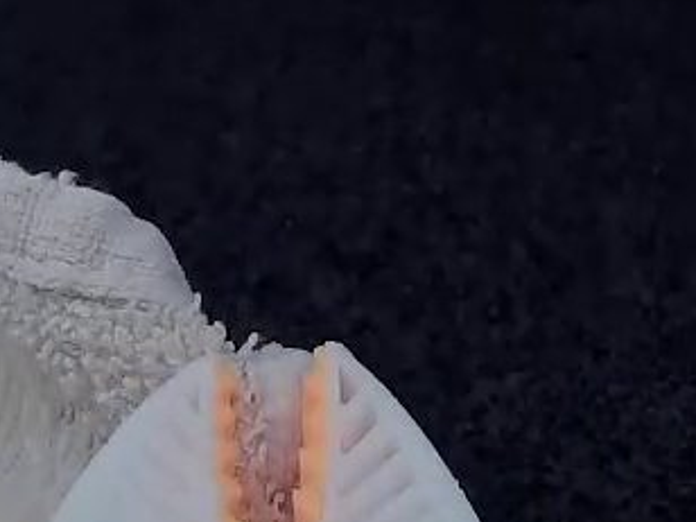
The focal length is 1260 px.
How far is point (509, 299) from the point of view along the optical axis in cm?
17.8

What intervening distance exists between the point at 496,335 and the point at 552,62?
0.05m

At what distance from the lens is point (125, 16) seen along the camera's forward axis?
21.8cm

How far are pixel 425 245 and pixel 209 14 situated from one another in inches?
2.43

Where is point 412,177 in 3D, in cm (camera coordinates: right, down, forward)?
(1.0, -1.3, 19.1)

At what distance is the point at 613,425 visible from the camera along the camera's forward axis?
166 mm

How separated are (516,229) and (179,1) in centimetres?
7.6

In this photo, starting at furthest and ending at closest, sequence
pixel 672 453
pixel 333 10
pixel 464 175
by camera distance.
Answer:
pixel 333 10
pixel 464 175
pixel 672 453

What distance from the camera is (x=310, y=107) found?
7.91 inches

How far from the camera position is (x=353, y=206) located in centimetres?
19.0

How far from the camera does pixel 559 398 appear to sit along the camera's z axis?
0.17m

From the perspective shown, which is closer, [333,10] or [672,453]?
[672,453]

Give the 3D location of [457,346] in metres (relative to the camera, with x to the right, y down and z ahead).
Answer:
(0.016, 0.012, 0.176)

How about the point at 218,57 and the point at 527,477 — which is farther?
the point at 218,57

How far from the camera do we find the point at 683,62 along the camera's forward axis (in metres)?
0.19

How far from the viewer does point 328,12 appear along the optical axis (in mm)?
210

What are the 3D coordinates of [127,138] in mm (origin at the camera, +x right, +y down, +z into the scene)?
(-36, -20, 204)

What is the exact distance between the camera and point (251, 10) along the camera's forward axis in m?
0.21

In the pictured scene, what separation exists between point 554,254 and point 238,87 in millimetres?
61

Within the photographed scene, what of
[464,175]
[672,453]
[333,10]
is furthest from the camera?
[333,10]

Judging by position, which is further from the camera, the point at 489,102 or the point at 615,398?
the point at 489,102
